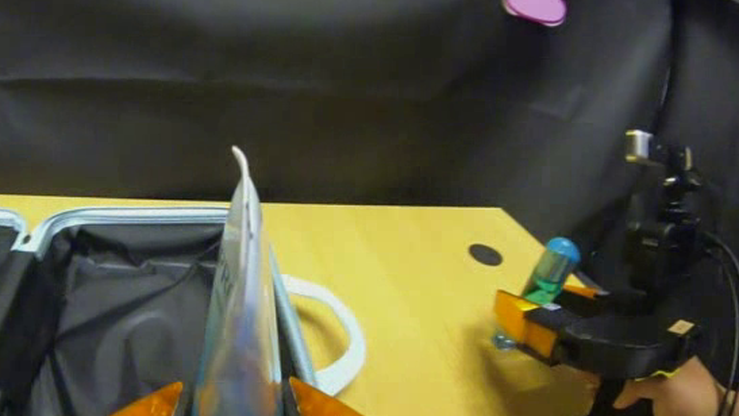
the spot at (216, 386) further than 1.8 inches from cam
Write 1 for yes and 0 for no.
1

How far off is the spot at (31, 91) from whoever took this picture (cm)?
38.0 centimetres

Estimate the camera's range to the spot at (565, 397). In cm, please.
38.6 centimetres

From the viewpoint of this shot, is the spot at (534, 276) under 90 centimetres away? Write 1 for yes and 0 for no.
1

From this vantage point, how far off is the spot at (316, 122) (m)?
0.550 metres

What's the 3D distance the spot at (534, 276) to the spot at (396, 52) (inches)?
13.9 inches

